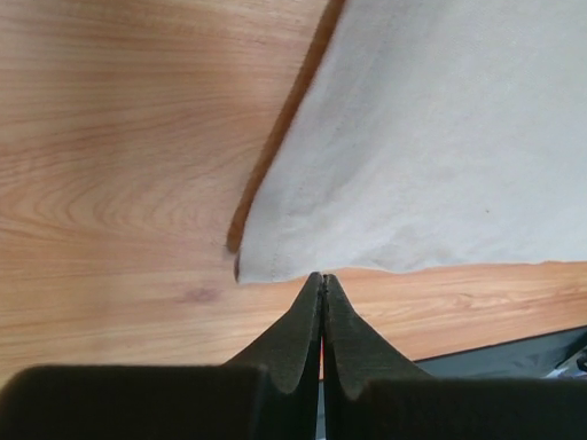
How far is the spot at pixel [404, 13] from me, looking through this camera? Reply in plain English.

It's roughly 0.122 metres from the lens.

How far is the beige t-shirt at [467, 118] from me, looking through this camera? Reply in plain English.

It's roughly 0.160 metres from the lens.

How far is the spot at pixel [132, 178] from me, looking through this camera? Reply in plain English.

It's roughly 0.139 metres from the lens.

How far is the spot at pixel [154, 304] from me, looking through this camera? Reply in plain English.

It's roughly 0.189 metres from the lens.

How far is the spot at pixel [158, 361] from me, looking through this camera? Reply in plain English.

It's roughly 0.225 metres from the lens.

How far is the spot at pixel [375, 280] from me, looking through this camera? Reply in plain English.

It's roughly 0.230 metres from the lens.

